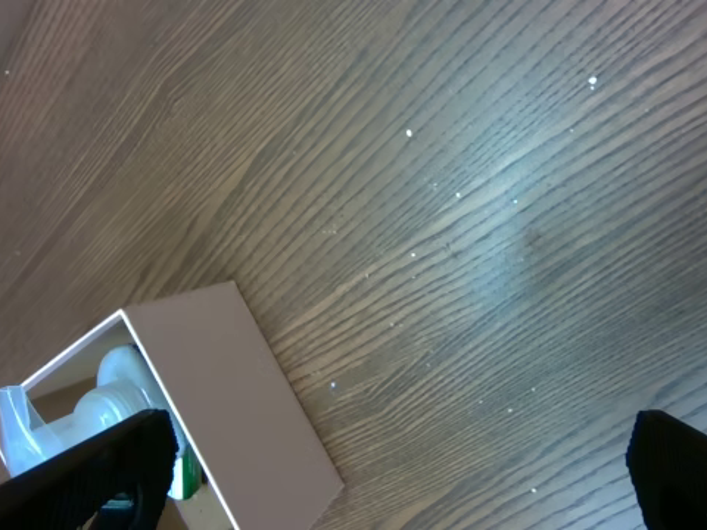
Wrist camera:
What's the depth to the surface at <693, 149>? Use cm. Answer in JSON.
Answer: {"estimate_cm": 24.5}
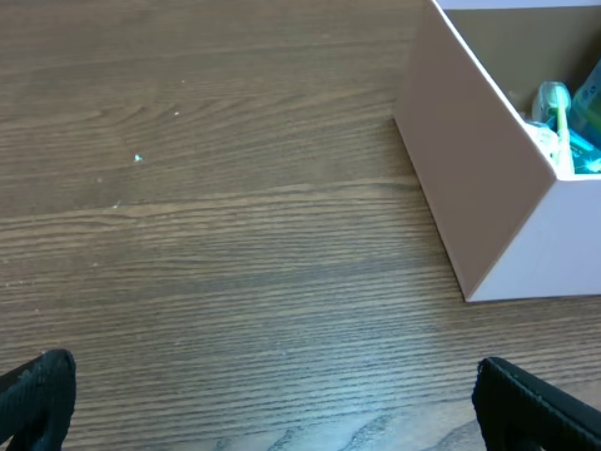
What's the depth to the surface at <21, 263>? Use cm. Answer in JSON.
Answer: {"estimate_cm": 24.7}
